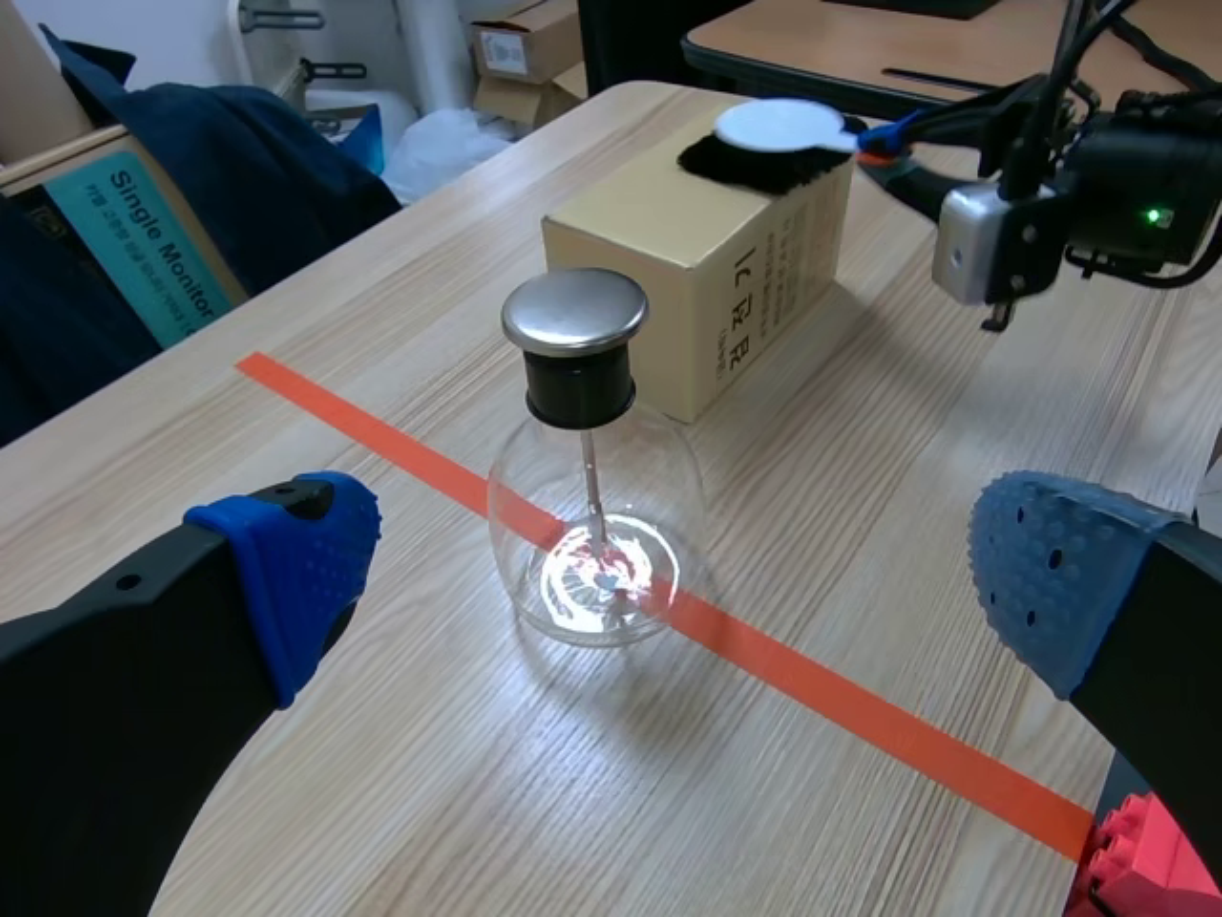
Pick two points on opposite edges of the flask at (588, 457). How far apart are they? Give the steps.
Actual size ≈ 8.0 cm
Endpoints: (495, 460), (691, 454)
Size in the image = √((691 − 495)² + (460 − 454)²) = 196 px
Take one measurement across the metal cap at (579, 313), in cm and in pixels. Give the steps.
Actual size ≈ 4.7 cm
Endpoints: (503, 313), (646, 313)
Size in the image = 646 − 503 = 143 px
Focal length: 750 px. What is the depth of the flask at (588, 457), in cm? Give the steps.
Distance = focal length × actual size / size in the image = 750 × 8.0 / 196 = 30.6 cm
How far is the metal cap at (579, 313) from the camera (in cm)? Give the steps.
Distance = focal length × actual size / size in the image = 750 × 4.7 / 143 = 24.7 cm
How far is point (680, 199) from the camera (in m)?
0.39
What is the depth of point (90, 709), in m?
0.07
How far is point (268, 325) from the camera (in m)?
0.53
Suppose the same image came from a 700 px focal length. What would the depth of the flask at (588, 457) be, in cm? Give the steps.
Distance = focal length × actual size / size in the image = 700 × 8.0 / 196 = 28.6 cm
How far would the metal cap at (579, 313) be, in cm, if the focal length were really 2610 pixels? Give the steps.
Distance = focal length × actual size / size in the image = 2610 × 4.7 / 143 = 85.8 cm
